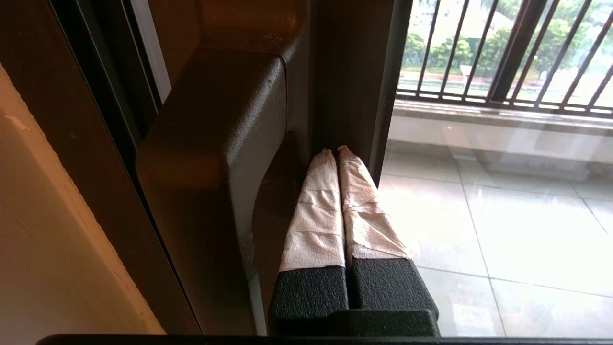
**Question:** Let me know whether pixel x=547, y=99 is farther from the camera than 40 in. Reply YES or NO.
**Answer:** YES.

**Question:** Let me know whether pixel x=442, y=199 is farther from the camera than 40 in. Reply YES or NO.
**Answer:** YES.

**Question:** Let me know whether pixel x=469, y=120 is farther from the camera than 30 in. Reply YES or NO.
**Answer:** YES.

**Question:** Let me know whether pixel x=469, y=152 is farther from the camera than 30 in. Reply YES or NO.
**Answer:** YES.

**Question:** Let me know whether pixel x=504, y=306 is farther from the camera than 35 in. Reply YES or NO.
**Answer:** YES.

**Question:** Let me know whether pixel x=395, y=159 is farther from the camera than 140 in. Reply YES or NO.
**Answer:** NO.

